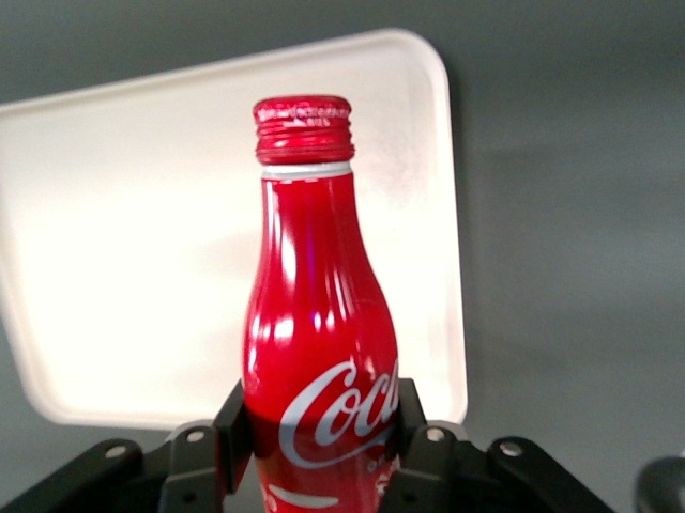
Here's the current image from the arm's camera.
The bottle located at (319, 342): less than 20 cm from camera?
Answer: Yes
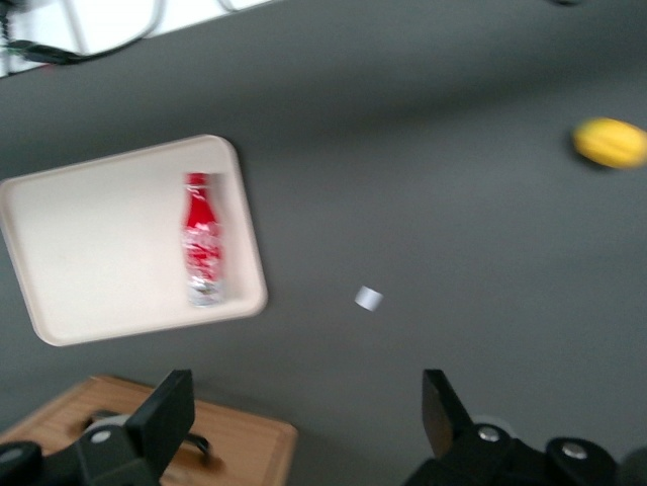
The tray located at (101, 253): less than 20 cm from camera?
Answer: No
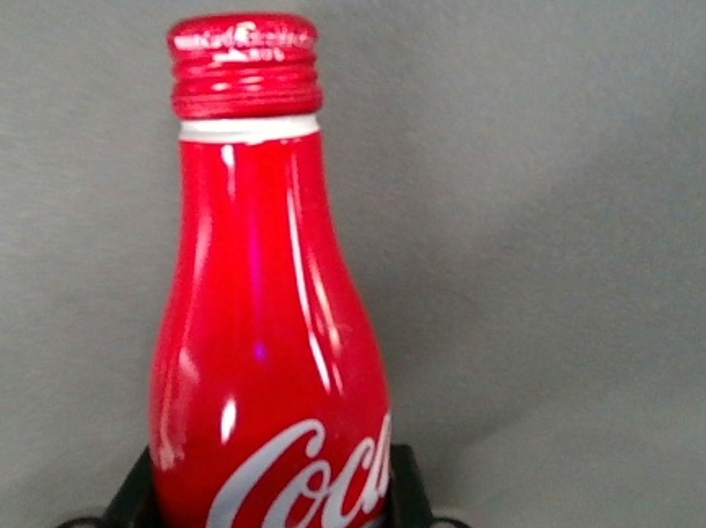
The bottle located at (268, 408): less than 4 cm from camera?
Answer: No
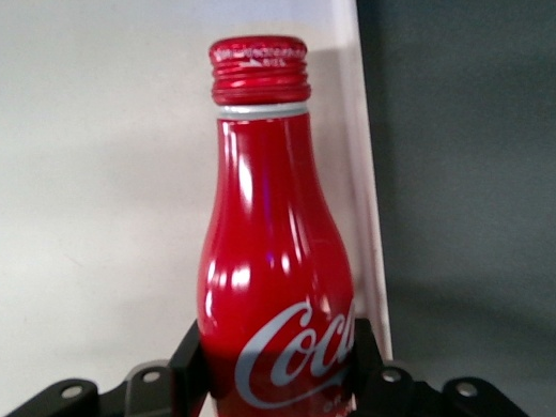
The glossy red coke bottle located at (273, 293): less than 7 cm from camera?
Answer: No
